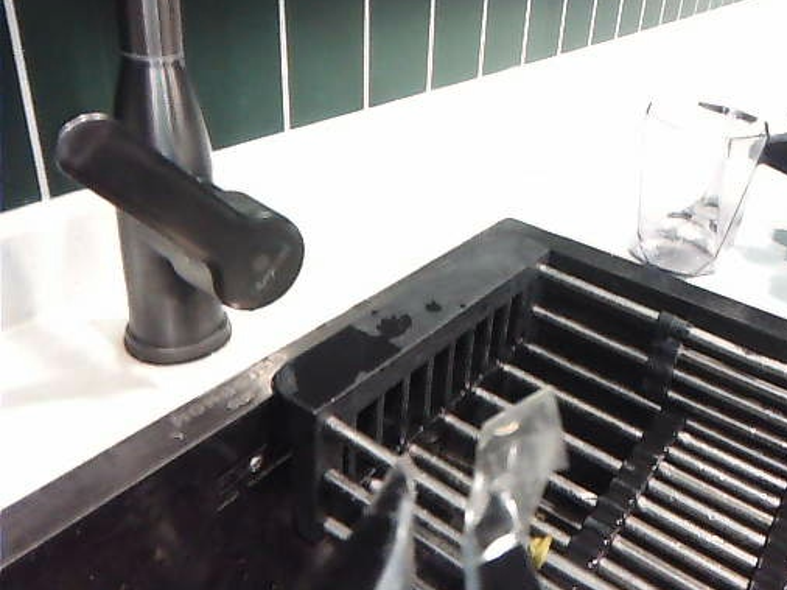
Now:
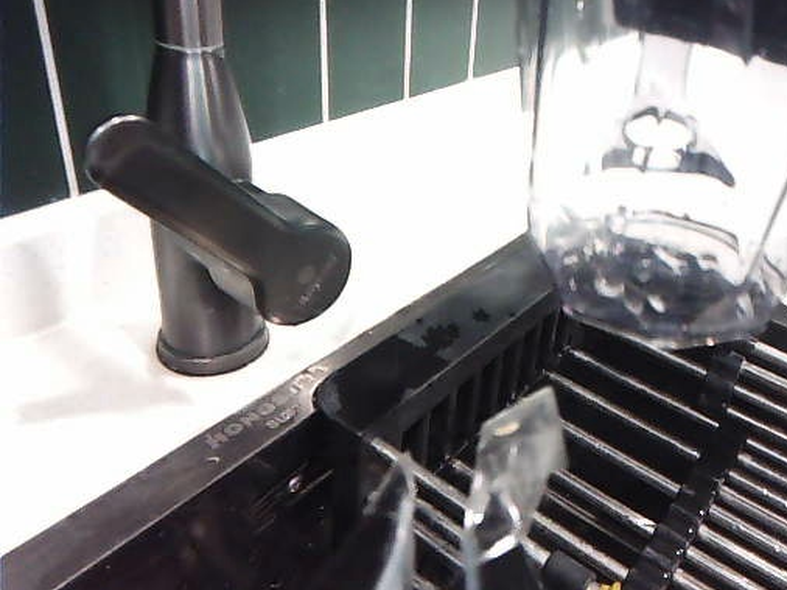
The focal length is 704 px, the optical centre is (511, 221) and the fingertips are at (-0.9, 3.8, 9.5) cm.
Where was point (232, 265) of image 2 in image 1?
[191, 252]
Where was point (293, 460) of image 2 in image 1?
[253, 440]
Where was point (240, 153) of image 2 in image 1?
[199, 152]
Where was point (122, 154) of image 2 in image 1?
[89, 148]
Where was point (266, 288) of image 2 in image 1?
[224, 275]
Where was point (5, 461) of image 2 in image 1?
out of view
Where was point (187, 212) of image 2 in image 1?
[149, 203]
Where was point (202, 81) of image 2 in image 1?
[164, 87]
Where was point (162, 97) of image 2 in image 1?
[127, 102]
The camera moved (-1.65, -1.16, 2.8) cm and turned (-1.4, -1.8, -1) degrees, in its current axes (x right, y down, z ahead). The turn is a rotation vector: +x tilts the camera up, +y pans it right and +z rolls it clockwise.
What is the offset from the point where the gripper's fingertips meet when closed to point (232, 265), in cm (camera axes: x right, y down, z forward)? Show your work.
In image 1: (191, 252)
Lens distortion: small
With the camera's turn undone = (191, 252) rotated by (1.4, 1.8, 1) degrees = (217, 229)
Shift in y = 229 - 265 = -36 px
Pixels from centre = 229 - 221 = 8 px
Depth = (focal length · move down - pixels from centre · move ahead) / shift = (704 · (-1.16) - 8 · 2.8) / (-36) = (-816.64 - 22.4) / (-36) = -839.04 / (-36) = 23.3 cm
Right of the camera = (x - centre x) · depth / focal length = (232 - 511) · 23.3 / 704 = -9.2 cm
Down from the camera = (y - centre y) · depth / focal length = (265 - 221) · 23.3 / 704 = 1.5 cm
From the fingertips = (right, down, depth) - fingertips = (-9.2, 1.5, 23.3) - (-0.9, 3.8, 9.5) = (-8.3, -2.3, 13.8) cm
Would the fingertips close on that exact spot? no
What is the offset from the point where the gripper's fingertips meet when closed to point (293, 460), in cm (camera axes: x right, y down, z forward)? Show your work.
In image 1: (253, 440)
Lens distortion: small
With the camera's turn undone = (253, 440) rotated by (1.4, 1.8, 1) degrees = (276, 415)
Shift in y = 415 - 460 = -45 px
Pixels from centre = 415 - 221 = 194 px
Depth = (focal length · move down - pixels from centre · move ahead) / shift = (704 · (-1.16) - 194 · 2.8) / (-45) = (-816.64 - 543.2) / (-45) = -1359.84 / (-45) = 30.2 cm
Right of the camera = (x - centre x) · depth / focal length = (293 - 511) · 30.2 / 704 = -9.4 cm
Down from the camera = (y - centre y) · depth / focal length = (460 - 221) · 30.2 / 704 = 10.3 cm
From the fingertips = (right, down, depth) - fingertips = (-9.4, 10.3, 30.2) - (-0.9, 3.8, 9.5) = (-8.5, 6.5, 20.7) cm
Would the fingertips close on that exact spot? no
